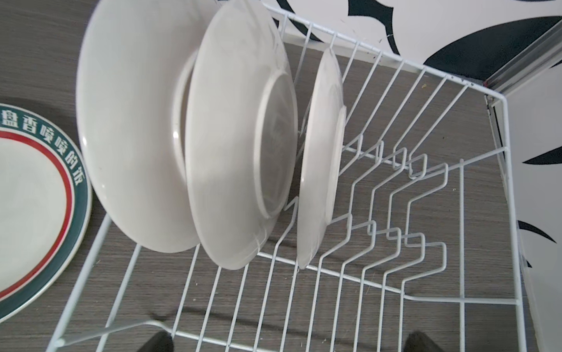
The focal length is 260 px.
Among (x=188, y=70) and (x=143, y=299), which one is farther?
(x=143, y=299)

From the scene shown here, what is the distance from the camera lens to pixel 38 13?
0.352 meters

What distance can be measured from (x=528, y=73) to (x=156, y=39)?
1.903 ft

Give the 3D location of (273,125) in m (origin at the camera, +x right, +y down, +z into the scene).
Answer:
(-0.005, -0.033, 0.195)

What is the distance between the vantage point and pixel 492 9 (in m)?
0.384

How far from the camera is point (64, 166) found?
10.74 inches

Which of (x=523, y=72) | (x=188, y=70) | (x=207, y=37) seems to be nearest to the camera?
(x=207, y=37)

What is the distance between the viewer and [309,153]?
16.2 cm

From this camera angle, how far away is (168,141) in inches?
6.45

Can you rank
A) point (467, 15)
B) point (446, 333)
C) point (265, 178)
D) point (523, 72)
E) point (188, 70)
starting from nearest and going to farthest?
1. point (188, 70)
2. point (265, 178)
3. point (446, 333)
4. point (467, 15)
5. point (523, 72)

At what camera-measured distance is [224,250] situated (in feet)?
0.585

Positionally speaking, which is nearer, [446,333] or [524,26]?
[446,333]

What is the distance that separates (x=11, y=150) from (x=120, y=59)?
22.8 cm

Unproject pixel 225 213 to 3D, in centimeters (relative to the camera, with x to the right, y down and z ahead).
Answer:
(-3.5, 2.3, 16.7)

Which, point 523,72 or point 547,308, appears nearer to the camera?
point 547,308

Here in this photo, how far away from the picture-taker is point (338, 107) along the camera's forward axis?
19.7cm

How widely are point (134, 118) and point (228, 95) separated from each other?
2.03 inches

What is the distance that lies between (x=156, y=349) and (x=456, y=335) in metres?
0.359

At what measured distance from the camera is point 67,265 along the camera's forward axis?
26.0cm

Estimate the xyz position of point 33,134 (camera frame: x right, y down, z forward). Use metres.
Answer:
(-0.247, -0.038, 0.279)

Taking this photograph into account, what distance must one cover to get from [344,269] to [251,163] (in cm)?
18.5

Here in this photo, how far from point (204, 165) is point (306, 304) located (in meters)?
0.198

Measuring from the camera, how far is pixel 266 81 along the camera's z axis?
182 millimetres
